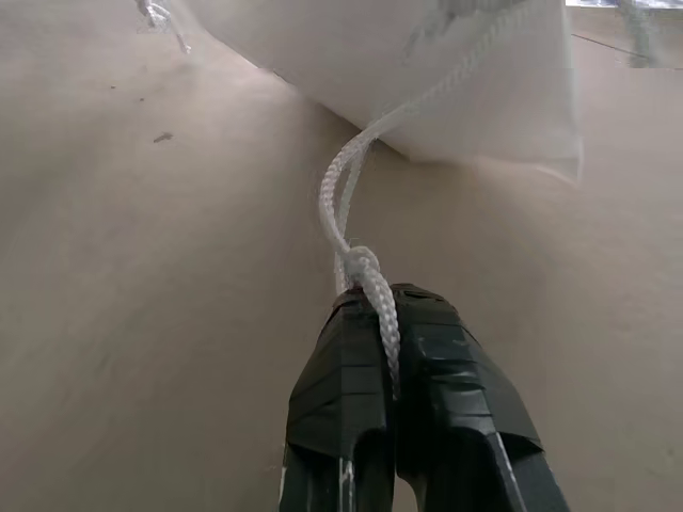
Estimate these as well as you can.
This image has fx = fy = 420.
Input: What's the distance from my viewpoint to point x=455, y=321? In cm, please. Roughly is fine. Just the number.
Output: 7
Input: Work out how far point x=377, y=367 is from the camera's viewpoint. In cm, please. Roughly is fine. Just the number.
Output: 6
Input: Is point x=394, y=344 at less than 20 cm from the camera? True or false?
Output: true
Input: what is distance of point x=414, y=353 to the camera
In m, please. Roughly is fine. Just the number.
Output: 0.06
